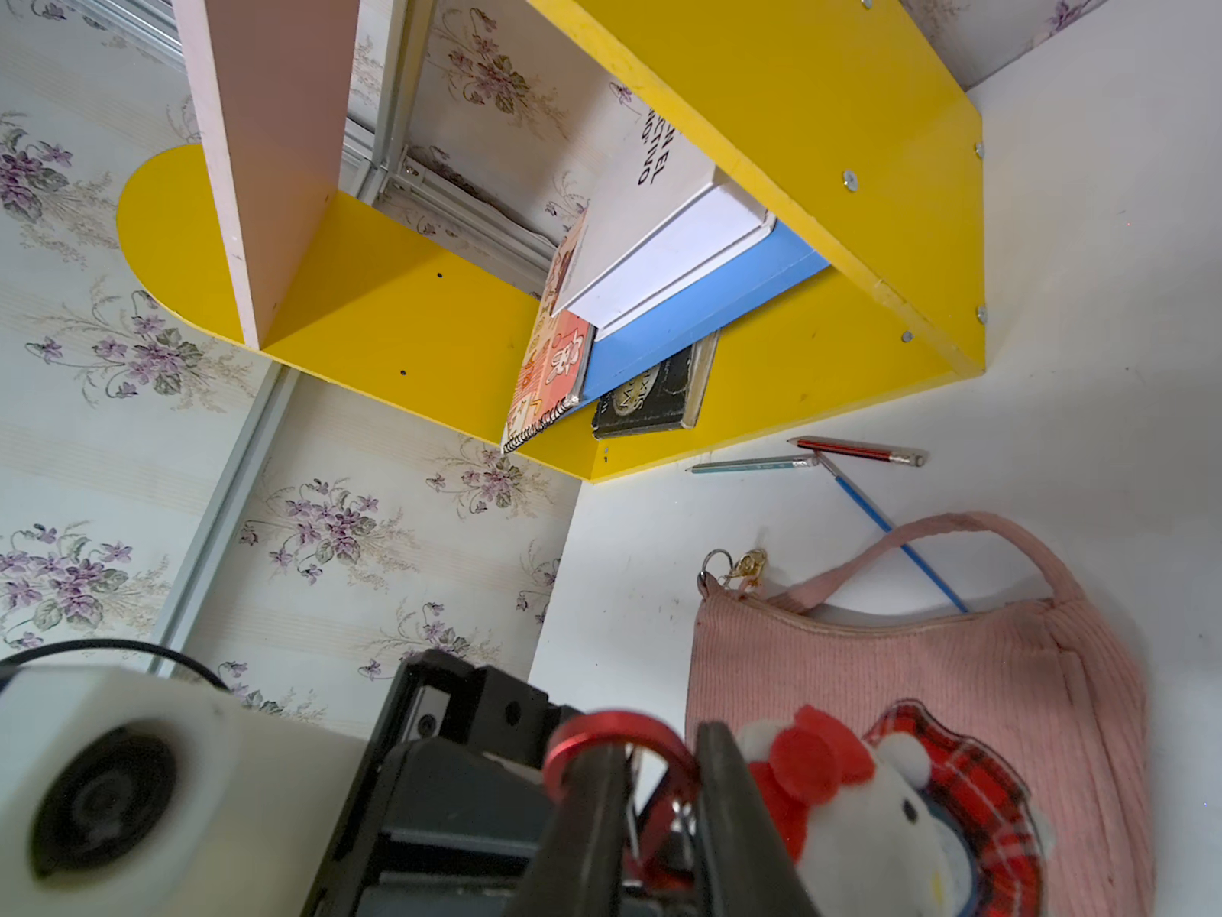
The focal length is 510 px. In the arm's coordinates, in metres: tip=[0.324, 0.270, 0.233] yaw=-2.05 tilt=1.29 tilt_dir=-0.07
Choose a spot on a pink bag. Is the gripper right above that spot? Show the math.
Pink bag: at (1015, 689)
Going straight down, the gripper lands at: (1078, 800)
Offset right in the image ~ -0.007 m
Offset up in the image ~ 0.037 m
Image right, in the arm's axes = (cos(yaw), sin(yaw)) = (cos(-2.05), sin(-2.05)) = (-0.461, -0.887)
Image up, in the arm's axes = (-sin(yaw), cos(yaw)) = (0.887, -0.461)
Move = offset right * image right + offset up * image up = -0.007 * (-0.461, -0.887) + 0.037 * (0.887, -0.461) = (0.036, -0.011) m
Goal = tip + move = (0.324, 0.270) + (0.036, -0.011) = (0.360, 0.259) m
Distance to move = sqrt(0.036**2 + (-0.011)**2) = 0.038 m
Lined up (within 0.02 m)? 0.038 >= 0.02, so no
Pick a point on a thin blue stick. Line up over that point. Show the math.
Thin blue stick: at (826, 463)
Going straight down, the gripper lands at: (1078, 800)
Offset right in the image ~ -0.092 m
Offset up in the image ~ 0.206 m
Image right, in the arm's axes = (cos(yaw), sin(yaw)) = (cos(-2.05), sin(-2.05)) = (-0.461, -0.887)
Image up, in the arm's axes = (-sin(yaw), cos(yaw)) = (0.887, -0.461)
Move = offset right * image right + offset up * image up = -0.092 * (-0.461, -0.887) + 0.206 * (0.887, -0.461) = (0.225, -0.013) m
Goal = tip + move = (0.324, 0.270) + (0.225, -0.013) = (0.549, 0.257) m
Distance to move = sqrt(0.225**2 + (-0.013)**2) = 0.225 m
Already lined up (within 0.02 m)? 0.225 >= 0.02, so no
